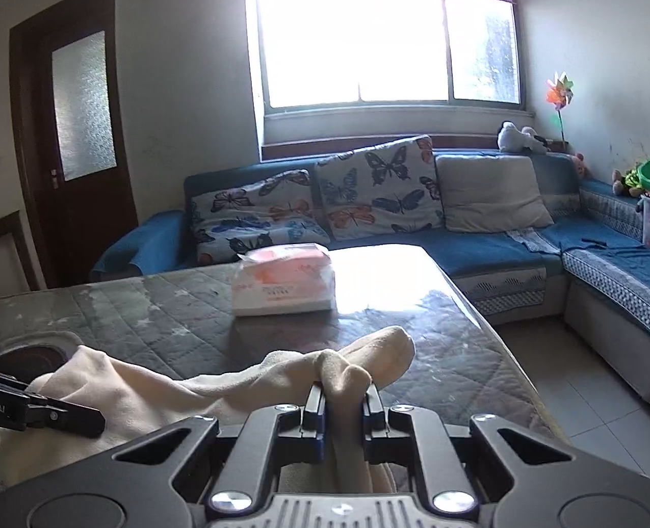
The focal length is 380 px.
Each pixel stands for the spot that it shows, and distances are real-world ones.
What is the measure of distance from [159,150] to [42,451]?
2.059 meters

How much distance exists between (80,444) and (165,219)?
1.661 meters

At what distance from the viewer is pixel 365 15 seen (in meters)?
2.402

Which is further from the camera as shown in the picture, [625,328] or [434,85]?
[434,85]

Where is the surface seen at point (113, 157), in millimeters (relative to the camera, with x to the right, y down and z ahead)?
(-1408, -739, 2182)

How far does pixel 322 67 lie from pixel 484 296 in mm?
2034

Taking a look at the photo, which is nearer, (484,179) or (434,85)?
(484,179)

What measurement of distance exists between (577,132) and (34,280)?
12.548ft

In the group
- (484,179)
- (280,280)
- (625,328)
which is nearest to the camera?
(280,280)

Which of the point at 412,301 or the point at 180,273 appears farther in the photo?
the point at 180,273

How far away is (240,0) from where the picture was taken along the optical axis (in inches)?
66.65

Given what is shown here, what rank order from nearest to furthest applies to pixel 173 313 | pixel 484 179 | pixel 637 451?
pixel 173 313 → pixel 637 451 → pixel 484 179

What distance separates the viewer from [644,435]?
792 mm

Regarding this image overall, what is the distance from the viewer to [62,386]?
0.203 meters

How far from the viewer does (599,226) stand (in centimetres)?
164.2

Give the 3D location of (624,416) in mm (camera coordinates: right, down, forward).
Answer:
(1003, 484, 897)

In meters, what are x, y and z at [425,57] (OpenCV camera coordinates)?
(0.742, -1.601, 2.533)

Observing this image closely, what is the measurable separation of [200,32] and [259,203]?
106.4cm

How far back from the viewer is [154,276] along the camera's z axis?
617 mm

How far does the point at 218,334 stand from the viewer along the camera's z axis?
416 mm

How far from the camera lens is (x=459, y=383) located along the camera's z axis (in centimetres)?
29.4

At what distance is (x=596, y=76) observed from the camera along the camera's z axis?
1718 millimetres

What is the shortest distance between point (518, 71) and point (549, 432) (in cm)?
320.8
